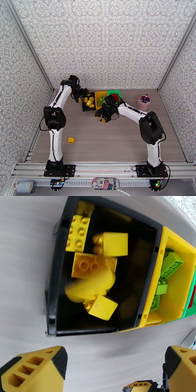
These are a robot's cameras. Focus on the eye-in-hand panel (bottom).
Question: Looking at this photo, is the yellow bin located at x=159, y=260 or the black bin located at x=51, y=292 farther from where the picture was taken?
Answer: the yellow bin

Question: Not the pixel distance, the real one: how far is the yellow bin located at x=159, y=260 from the black bin located at x=51, y=292, in centimetres?
Answer: approximately 12.9 centimetres

Question: Say the depth of the point at x=193, y=318. (in centimetres)
Answer: approximately 45.0 centimetres

Question: How far is the point at x=119, y=371 from where the picture was taken, in centimetres?
Answer: approximately 34.3 centimetres

Question: Say which is nearer to the lens: the point at x=127, y=370 or the point at x=39, y=267.
Answer: the point at x=39, y=267

Question: camera to the point at x=62, y=240 distance pls
(in centimetres)
Answer: approximately 10.1 centimetres

